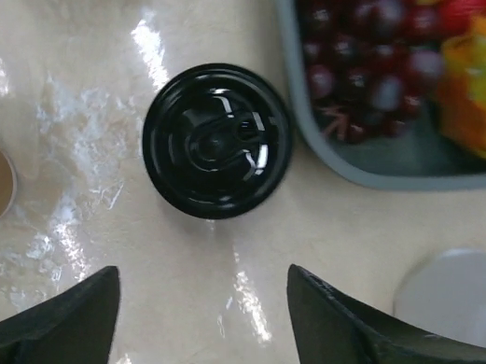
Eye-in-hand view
Query: Which way is the grey fruit tray located at column 421, row 161 from the gripper, left or right?
A) left B) right
Result: B)
Query: if the hand moves 6 centimetres straight ahead, does it still fall short of the grey fruit tray located at column 421, row 161
A) No B) Yes
Result: B)
Query: how much further forward from fingertips to the black lid located at column 218, row 134
A) 12 centimetres B) 6 centimetres
Result: A)
